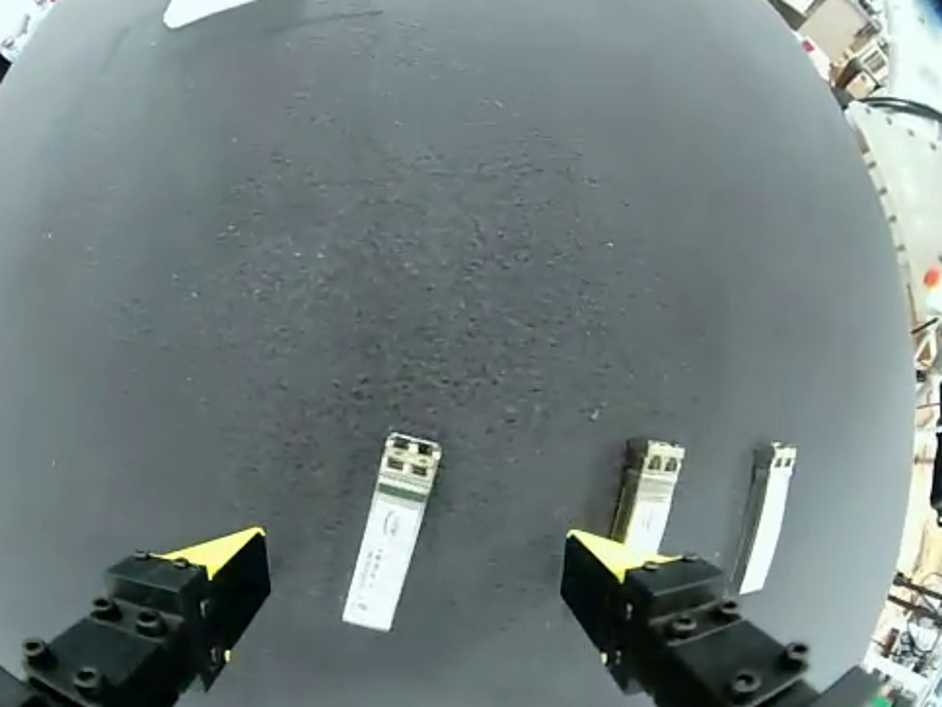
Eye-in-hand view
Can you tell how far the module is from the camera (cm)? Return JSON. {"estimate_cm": 10.2}
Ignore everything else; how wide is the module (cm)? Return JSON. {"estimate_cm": 1.4}
